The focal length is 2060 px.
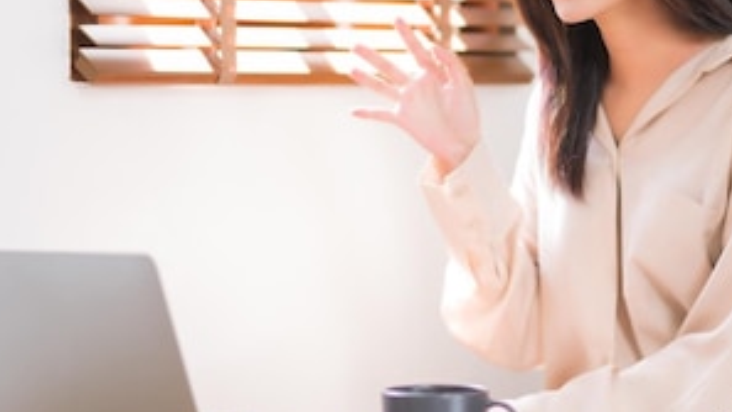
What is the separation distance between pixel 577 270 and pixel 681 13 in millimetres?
333

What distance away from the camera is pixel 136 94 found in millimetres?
2523

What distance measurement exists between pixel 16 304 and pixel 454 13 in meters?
1.29

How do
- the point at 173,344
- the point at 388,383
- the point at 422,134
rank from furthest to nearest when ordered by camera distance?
the point at 388,383, the point at 422,134, the point at 173,344

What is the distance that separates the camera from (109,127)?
2.50 metres

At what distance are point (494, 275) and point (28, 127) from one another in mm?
575

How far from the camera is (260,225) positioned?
2662 mm

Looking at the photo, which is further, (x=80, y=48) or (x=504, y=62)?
(x=504, y=62)

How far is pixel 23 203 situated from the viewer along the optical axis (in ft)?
7.92

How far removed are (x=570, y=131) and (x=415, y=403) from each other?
2.60 ft

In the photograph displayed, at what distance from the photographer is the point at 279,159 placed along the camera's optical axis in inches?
106

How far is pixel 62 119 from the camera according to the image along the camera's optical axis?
8.04 ft

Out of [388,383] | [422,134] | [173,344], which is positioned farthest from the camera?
[388,383]

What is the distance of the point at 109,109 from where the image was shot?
2.50 m

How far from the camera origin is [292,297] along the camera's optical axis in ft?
8.87

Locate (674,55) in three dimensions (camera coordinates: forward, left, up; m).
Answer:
(2.49, -0.38, 0.18)

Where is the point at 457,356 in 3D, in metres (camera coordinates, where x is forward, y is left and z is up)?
(2.94, -0.13, -0.21)

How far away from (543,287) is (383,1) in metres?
0.54

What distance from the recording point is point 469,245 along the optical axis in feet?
8.03

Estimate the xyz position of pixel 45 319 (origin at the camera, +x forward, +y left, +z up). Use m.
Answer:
(1.75, 0.27, -0.09)

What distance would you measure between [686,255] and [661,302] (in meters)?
0.07

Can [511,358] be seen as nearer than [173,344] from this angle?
No

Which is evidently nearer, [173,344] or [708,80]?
[173,344]
